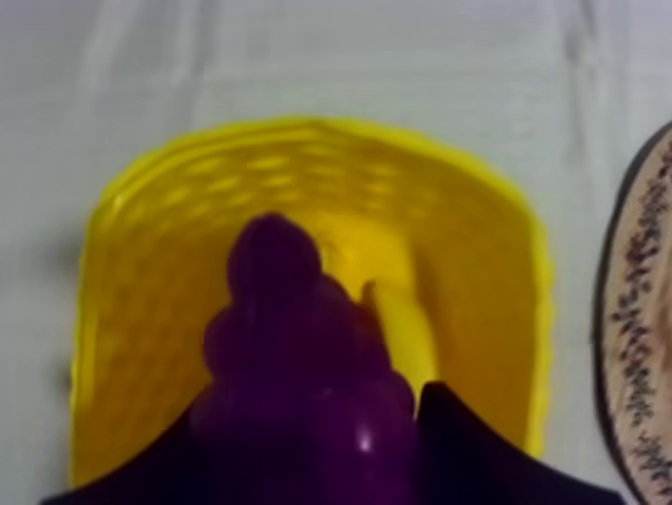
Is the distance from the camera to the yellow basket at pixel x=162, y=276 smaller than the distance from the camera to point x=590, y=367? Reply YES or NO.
YES
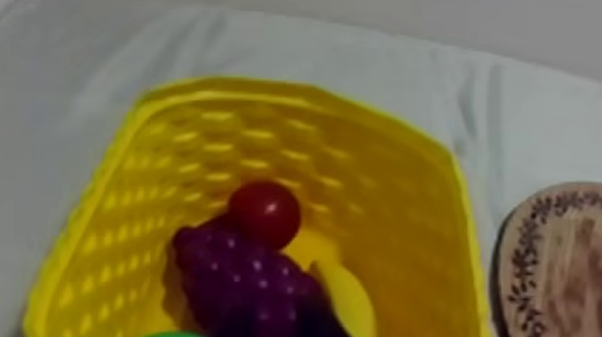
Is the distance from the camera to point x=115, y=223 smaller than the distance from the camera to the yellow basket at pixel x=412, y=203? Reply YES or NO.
YES
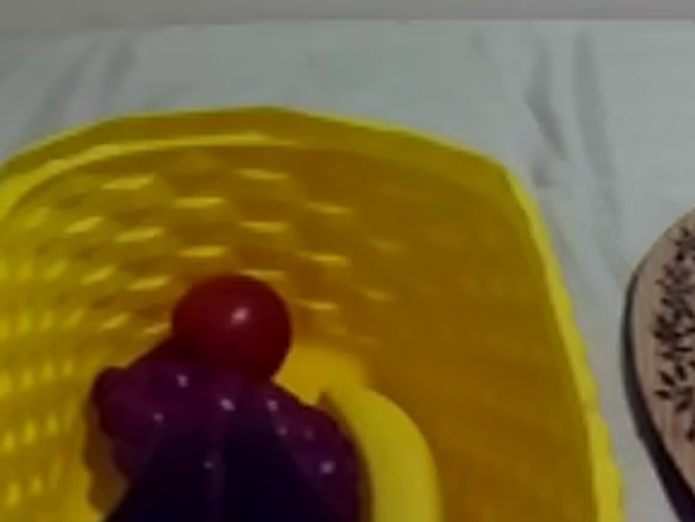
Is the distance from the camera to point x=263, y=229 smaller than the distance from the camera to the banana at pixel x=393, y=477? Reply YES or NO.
NO
